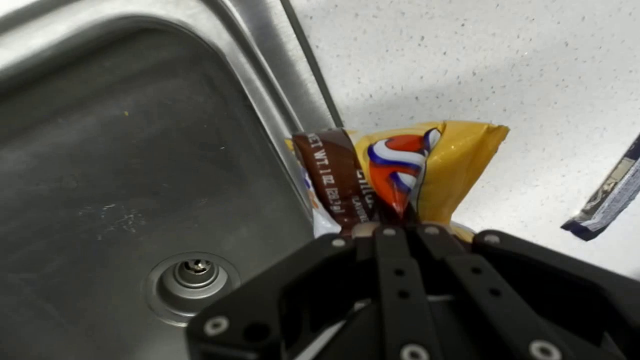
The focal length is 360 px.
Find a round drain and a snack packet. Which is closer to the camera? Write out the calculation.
Round drain: at (194, 278), depth ≈ 48.3 cm
Snack packet: at (414, 165), depth ≈ 14.5 cm
Depths: 14.5 < 48.3
Closer to the camera: snack packet
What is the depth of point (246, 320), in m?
0.09
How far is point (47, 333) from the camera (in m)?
0.43
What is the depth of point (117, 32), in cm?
20.9
